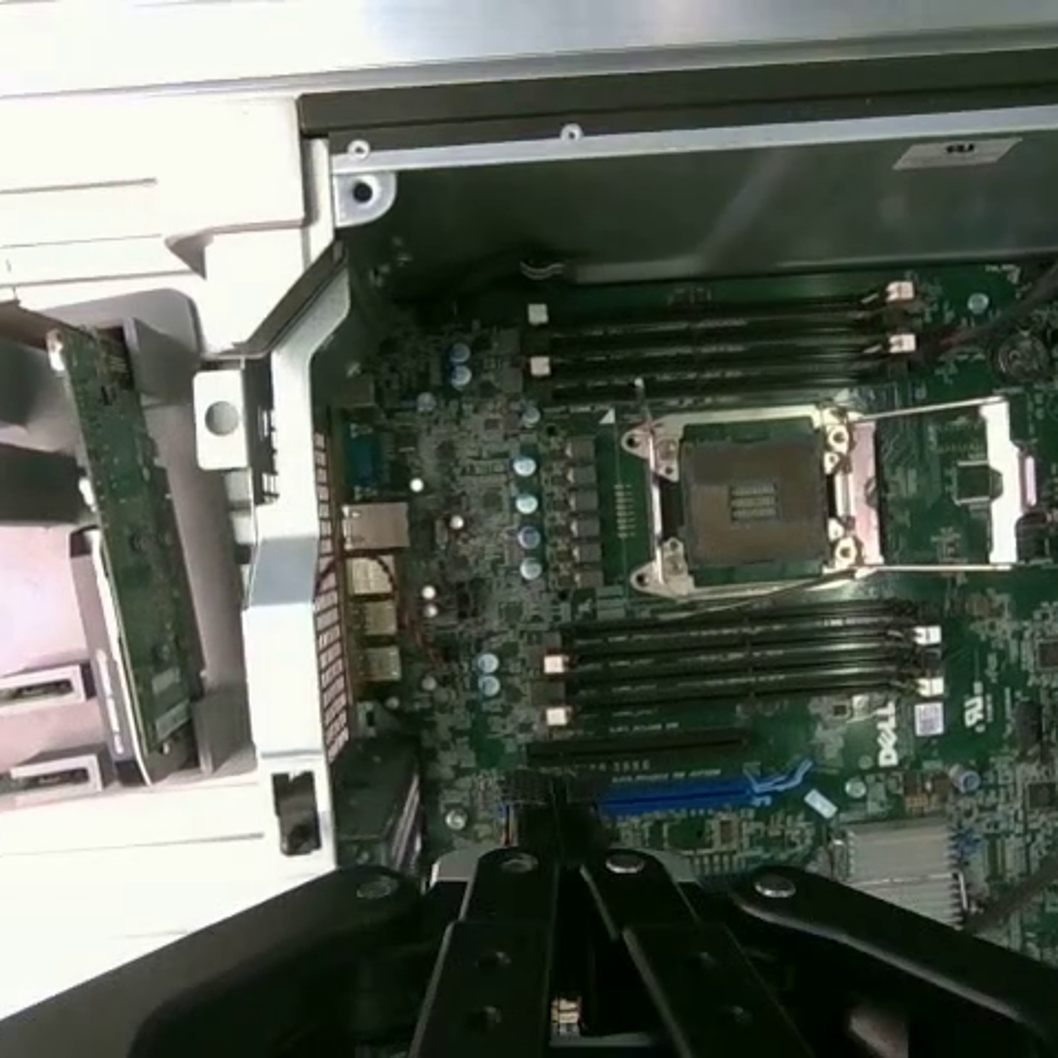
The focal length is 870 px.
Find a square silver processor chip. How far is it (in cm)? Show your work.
Pixel: (757, 494)
Edges: (686, 505), (825, 497)
Size in the image = sqrt((825 - 686)^2 + (505 - 497)^2) = 139 px
Actual size ≈ 5.7 cm
Distance = focal length * actual size / size in the image = 870 * 5.7 / 139 = 35.7 cm
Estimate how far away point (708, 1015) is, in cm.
7.5
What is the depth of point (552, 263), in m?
0.33
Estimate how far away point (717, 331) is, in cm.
35.1
